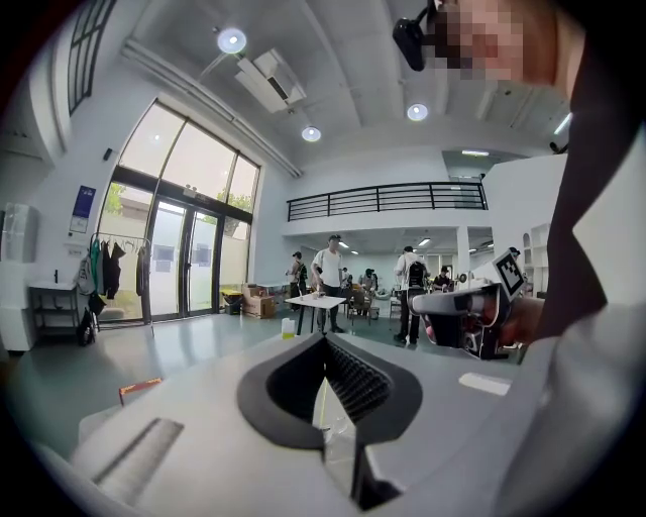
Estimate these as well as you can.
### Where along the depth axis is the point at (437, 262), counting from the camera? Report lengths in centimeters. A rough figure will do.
701 cm.

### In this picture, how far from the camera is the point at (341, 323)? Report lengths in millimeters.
3273 mm.

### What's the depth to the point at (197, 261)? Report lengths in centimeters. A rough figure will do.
282 cm.

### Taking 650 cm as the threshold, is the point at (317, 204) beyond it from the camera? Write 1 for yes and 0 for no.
0

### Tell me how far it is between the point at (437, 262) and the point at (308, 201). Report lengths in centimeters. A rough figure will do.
722 cm.

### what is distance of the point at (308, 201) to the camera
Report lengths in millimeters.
5081 mm.

